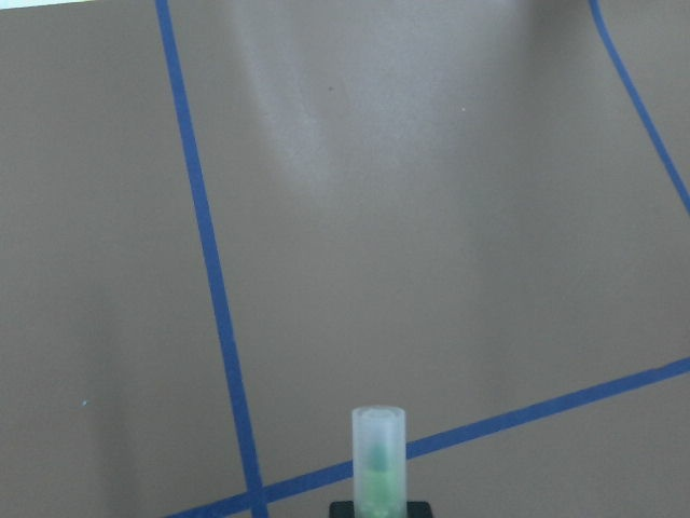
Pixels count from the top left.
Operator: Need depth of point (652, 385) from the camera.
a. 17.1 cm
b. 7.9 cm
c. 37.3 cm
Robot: c.
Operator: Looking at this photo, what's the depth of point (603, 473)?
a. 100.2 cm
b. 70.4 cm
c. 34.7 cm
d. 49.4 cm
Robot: c.
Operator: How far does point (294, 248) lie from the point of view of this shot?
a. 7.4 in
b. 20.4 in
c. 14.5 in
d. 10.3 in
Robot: c.
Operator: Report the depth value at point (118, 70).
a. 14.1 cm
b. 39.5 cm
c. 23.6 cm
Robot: b.
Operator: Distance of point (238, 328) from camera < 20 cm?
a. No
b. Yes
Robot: a.
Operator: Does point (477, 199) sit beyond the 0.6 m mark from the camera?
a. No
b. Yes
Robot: a.
